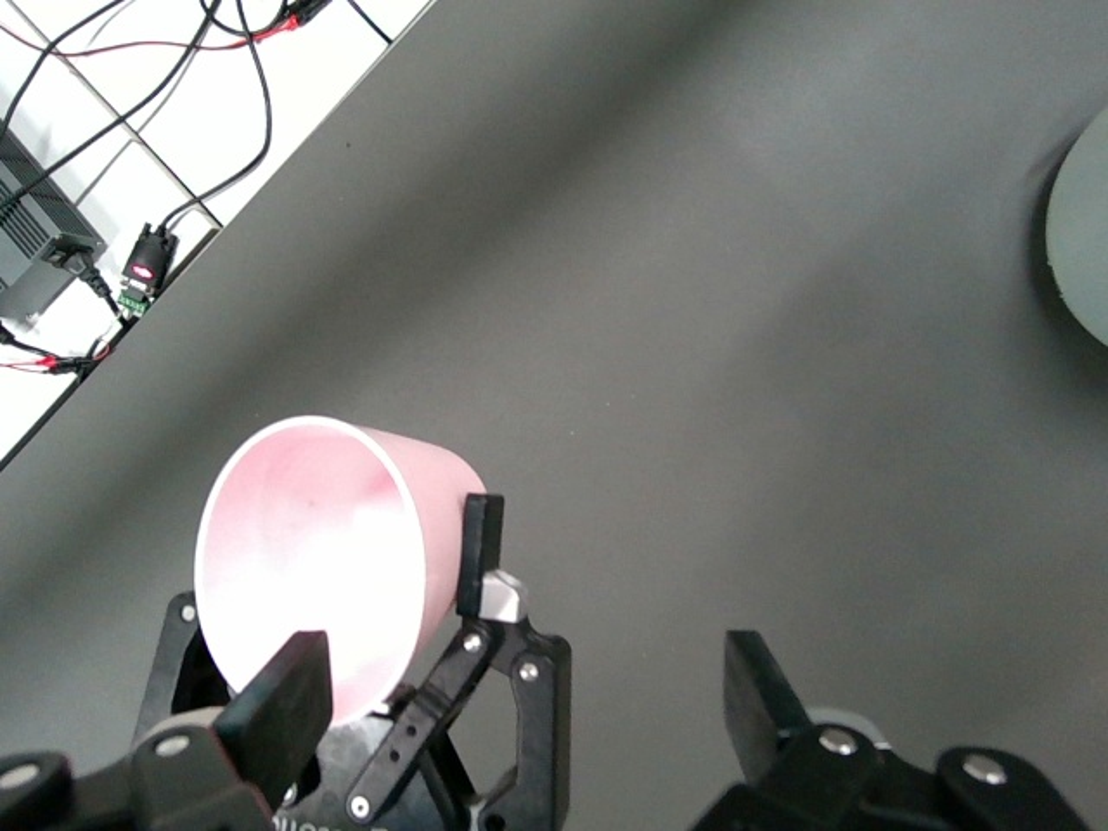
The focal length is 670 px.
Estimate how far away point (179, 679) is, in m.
0.21
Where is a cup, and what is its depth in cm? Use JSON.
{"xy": [321, 554], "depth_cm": 22.8}
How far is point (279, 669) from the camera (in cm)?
13.2
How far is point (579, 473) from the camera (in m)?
0.62
